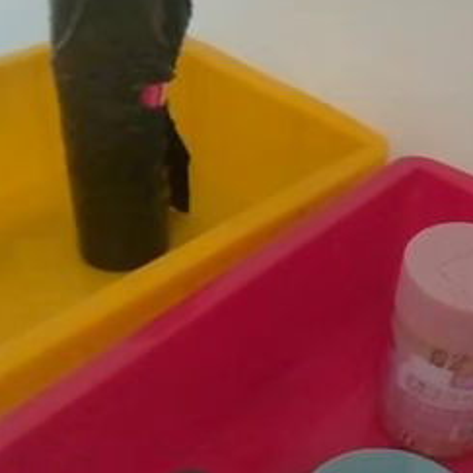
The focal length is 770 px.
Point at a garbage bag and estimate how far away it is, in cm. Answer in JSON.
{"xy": [121, 8], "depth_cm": 27.1}
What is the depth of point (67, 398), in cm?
21.7
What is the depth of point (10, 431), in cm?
20.6
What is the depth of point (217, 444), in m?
0.291
